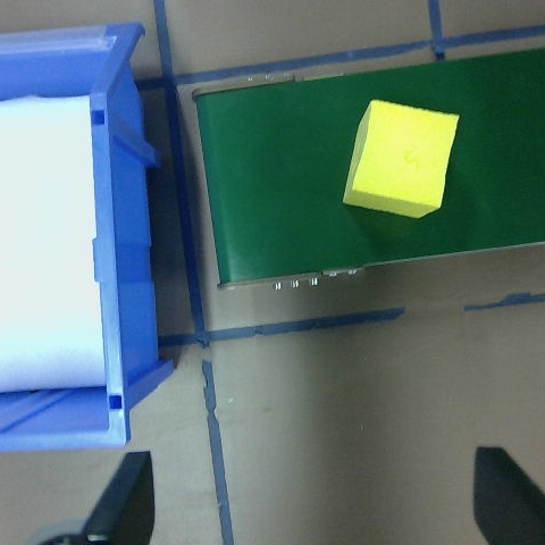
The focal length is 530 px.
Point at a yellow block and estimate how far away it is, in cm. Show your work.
Location: (401, 157)
Edges: (390, 212), (411, 106)
Apparent size = √((411 − 390)² + (212 − 106)²) = 108 px
Real size ≈ 7.4 cm
Depth = focal length × real size / apparent size = 530 × 7.4 / 108 = 36.3 cm
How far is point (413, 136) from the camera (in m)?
0.353
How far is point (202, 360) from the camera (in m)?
0.476
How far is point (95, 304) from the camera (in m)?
0.443
